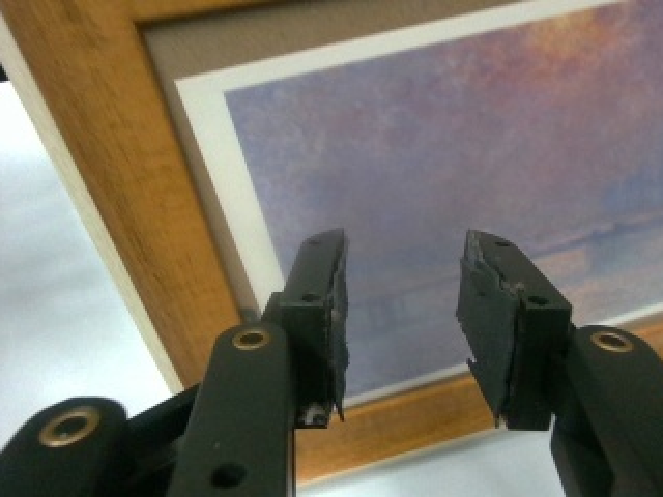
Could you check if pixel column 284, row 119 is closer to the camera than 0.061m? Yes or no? no
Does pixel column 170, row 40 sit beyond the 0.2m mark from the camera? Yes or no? no
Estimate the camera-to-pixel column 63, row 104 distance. 0.103m
